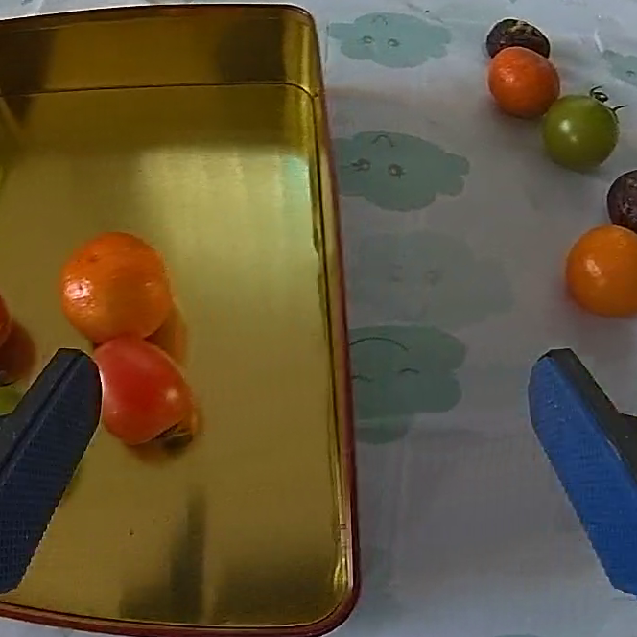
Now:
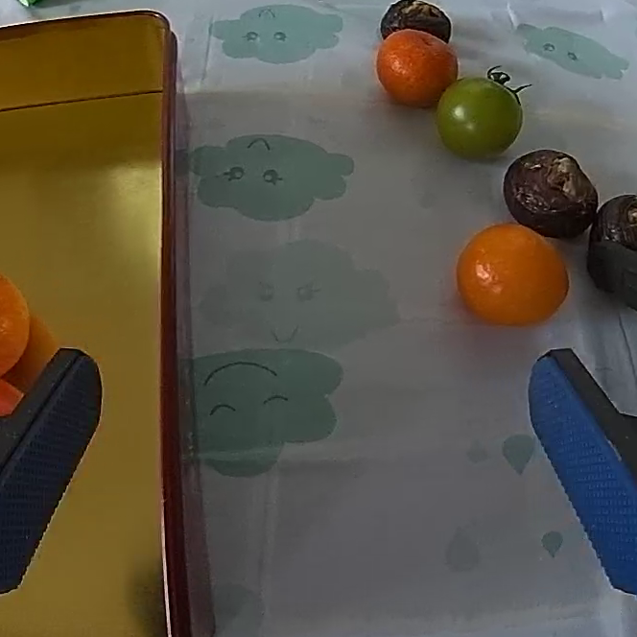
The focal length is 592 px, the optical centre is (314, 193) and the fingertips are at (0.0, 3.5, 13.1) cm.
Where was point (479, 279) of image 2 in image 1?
[589, 272]
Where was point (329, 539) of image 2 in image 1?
[455, 501]
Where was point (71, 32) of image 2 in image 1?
[209, 17]
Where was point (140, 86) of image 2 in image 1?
[282, 76]
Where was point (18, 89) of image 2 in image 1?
[148, 68]
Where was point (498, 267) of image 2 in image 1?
[604, 263]
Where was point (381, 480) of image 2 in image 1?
[501, 448]
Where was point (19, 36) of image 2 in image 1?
[151, 17]
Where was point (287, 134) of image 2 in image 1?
[408, 133]
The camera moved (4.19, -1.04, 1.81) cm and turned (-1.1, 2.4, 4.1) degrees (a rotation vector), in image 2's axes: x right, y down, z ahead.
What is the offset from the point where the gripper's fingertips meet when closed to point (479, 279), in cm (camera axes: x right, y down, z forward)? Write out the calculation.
Match in image 1: (589, 272)
Lens distortion: too large to triangulate
Depth by eye ≈ 19.0 cm
Right of the camera ≈ 5.5 cm
Down from the camera ≈ 2.8 cm
Offset = (right, down, depth) - fingertips = (5.5, 2.8, 19.0) - (0.0, 3.5, 13.1) = (5.5, -0.7, 5.9) cm
Between the fingers? no
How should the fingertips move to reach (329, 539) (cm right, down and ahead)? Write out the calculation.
Match in image 1: (455, 501)
Lens distortion: too large to triangulate
Depth by eye ≈ 15.9 cm
Right of the camera ≈ 0.5 cm
Down from the camera ≈ 10.6 cm
Offset = (right, down, depth) - fingertips = (0.5, 10.6, 15.9) - (0.0, 3.5, 13.1) = (0.5, 7.1, 2.8) cm
Between the fingers? no
